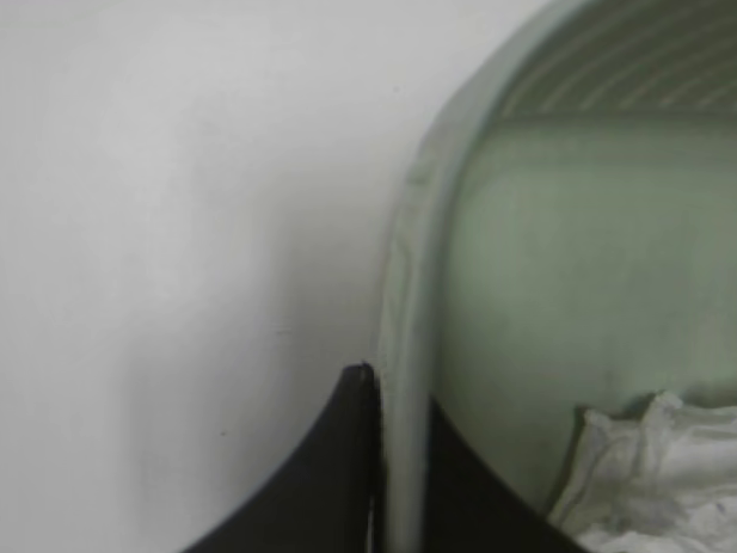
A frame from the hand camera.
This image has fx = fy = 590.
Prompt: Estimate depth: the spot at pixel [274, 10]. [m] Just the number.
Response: 0.167

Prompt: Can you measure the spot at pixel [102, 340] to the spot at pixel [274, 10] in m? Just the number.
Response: 0.108

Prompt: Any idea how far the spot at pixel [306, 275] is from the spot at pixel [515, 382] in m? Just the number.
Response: 0.075

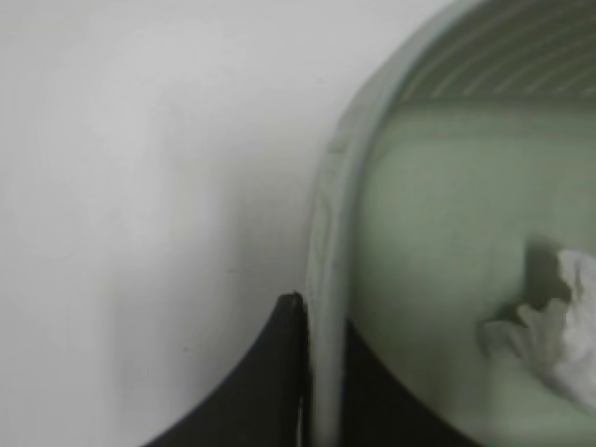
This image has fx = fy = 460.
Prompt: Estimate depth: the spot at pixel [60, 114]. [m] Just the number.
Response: 0.164

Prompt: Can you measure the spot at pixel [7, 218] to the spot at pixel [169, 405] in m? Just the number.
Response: 0.094

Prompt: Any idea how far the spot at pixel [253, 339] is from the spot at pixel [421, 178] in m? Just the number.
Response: 0.093

